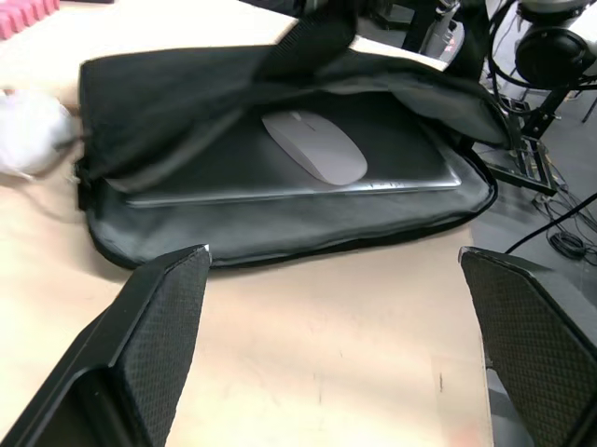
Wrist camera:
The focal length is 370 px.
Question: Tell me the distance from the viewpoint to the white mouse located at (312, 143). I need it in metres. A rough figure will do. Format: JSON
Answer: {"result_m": 0.32}

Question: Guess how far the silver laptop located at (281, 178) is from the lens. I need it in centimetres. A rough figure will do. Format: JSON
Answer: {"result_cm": 30}

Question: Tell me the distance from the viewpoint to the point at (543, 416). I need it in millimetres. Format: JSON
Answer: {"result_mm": 67}

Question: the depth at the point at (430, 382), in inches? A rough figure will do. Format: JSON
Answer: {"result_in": 8}

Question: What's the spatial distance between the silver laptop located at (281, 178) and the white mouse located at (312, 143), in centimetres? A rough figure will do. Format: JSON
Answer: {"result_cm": 5}

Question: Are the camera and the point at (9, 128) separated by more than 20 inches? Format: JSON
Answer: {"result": false}

